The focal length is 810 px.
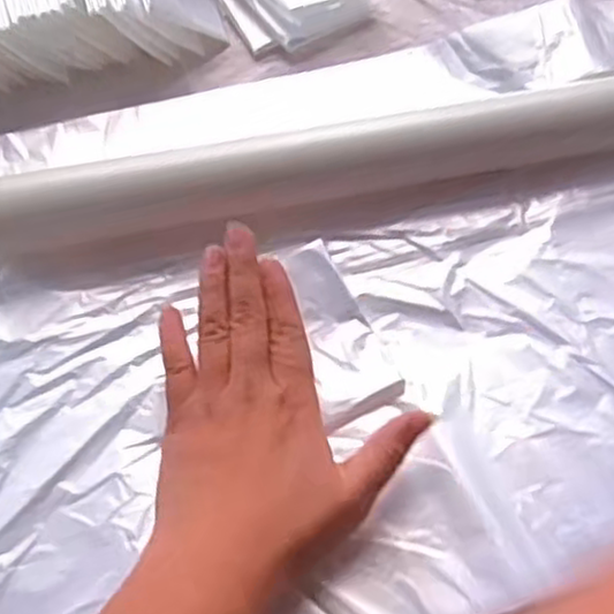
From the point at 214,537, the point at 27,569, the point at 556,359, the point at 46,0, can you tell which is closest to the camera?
the point at 214,537

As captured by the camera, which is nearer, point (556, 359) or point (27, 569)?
point (27, 569)

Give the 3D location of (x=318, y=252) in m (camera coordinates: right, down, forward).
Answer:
(0.006, -0.027, 0.404)

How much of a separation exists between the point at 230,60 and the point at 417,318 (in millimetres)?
205

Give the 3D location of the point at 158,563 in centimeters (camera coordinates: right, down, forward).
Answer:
(-5.5, 9.5, 30.7)

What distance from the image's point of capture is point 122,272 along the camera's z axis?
0.415 meters

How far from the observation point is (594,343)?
0.394 m

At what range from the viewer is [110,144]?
44.1 centimetres

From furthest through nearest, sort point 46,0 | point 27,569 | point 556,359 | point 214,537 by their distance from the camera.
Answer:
point 46,0, point 556,359, point 27,569, point 214,537

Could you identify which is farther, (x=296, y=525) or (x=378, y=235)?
(x=378, y=235)

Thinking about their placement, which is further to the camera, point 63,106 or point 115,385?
point 63,106

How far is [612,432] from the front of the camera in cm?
37.5

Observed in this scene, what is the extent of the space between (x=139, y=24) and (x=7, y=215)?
0.450 feet

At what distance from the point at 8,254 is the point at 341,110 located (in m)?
0.197

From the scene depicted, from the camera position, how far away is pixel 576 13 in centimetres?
46.6

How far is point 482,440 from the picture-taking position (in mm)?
374

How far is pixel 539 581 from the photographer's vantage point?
0.346 meters

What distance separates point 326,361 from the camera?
390mm

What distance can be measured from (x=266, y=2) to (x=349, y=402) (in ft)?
0.827

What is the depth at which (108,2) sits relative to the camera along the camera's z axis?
43.4 cm

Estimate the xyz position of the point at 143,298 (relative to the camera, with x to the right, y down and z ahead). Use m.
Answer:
(-0.082, -0.004, 0.405)

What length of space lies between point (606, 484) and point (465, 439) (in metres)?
0.064

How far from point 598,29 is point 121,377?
0.338 meters
